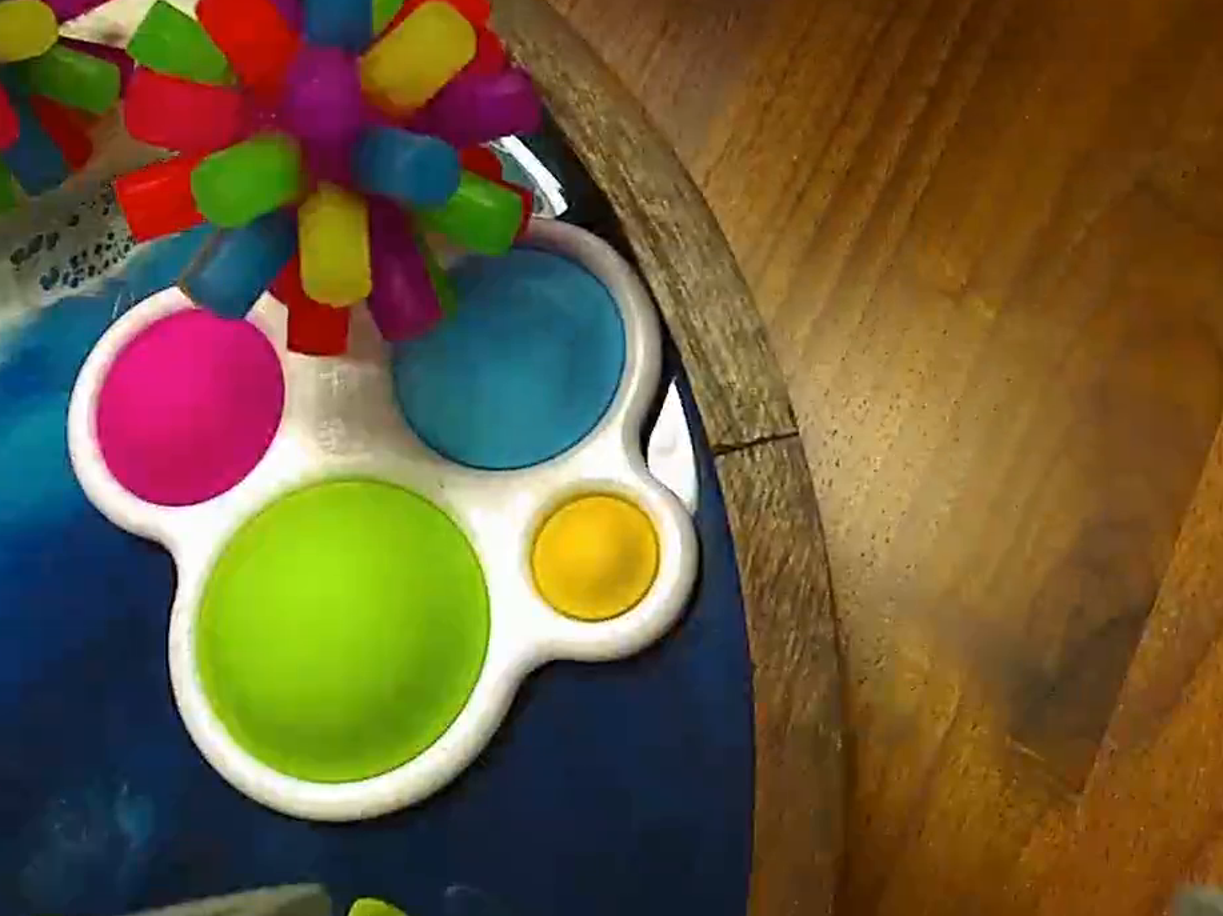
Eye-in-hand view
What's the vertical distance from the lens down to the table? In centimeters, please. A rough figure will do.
26 cm.

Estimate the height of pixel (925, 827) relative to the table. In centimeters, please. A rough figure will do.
0 cm.

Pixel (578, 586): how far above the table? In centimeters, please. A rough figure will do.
2 cm.

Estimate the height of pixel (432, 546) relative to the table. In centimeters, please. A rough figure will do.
2 cm.

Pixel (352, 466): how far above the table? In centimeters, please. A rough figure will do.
2 cm.

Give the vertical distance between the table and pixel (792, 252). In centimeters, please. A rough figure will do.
0 cm.

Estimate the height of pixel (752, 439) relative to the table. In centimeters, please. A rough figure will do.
5 cm.

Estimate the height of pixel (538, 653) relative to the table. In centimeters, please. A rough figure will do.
2 cm.

